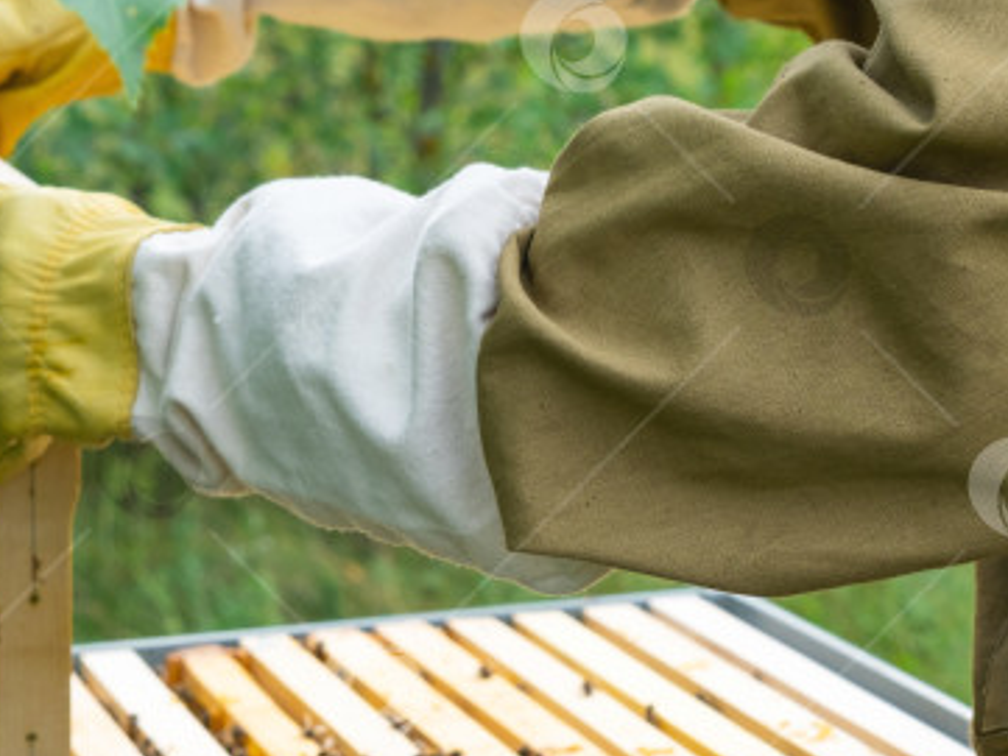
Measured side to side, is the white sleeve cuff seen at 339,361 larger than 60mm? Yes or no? yes
